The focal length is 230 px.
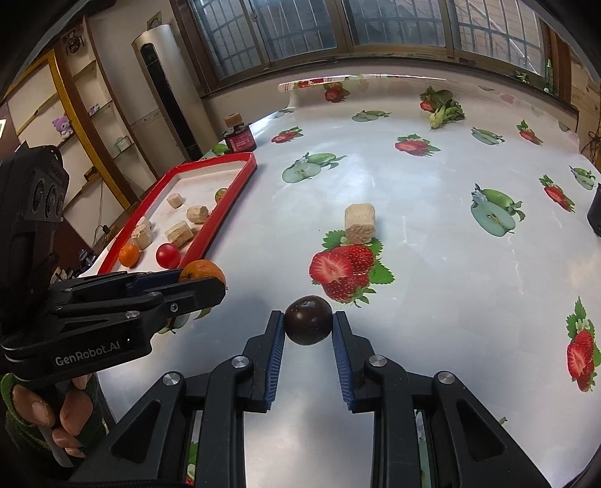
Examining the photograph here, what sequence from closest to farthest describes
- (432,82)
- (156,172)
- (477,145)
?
1. (477,145)
2. (432,82)
3. (156,172)

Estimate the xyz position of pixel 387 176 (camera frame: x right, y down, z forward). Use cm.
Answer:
(10.4, -10.4, 27.1)

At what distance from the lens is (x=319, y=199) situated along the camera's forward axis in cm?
27.1

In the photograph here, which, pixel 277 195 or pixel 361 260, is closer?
pixel 361 260

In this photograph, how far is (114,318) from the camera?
0.071 m

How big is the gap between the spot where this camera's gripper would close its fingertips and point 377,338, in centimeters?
6.0

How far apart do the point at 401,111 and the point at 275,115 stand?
1.130 ft

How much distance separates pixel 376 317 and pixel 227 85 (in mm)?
2217

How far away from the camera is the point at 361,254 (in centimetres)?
20.6

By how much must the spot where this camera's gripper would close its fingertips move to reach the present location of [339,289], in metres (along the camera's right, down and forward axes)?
(0.026, -0.011, 0.060)

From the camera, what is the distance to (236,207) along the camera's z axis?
304 mm

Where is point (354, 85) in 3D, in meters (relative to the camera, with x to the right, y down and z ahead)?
(0.127, -0.462, 0.481)

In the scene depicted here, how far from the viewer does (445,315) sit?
0.150 metres

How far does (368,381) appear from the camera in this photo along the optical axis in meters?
0.073

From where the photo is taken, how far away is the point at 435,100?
0.391 metres

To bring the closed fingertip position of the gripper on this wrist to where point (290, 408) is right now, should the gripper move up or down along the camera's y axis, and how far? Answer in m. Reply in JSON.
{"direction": "down", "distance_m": 0.068}

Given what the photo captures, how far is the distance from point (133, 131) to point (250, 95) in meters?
1.051

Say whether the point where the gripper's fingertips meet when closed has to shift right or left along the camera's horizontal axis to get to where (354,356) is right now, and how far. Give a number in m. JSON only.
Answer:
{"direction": "right", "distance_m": 0.018}

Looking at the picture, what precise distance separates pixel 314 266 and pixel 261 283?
0.168ft

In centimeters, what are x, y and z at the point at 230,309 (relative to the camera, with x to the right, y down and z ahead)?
(-7.0, 4.7, 20.1)

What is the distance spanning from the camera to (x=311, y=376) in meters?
0.149

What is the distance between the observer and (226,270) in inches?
9.17

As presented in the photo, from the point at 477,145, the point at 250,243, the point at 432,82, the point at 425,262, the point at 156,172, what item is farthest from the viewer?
the point at 156,172

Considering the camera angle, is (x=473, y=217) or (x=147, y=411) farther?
(x=473, y=217)

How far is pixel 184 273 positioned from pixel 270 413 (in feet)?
0.384

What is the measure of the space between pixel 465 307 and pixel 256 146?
47.1 cm
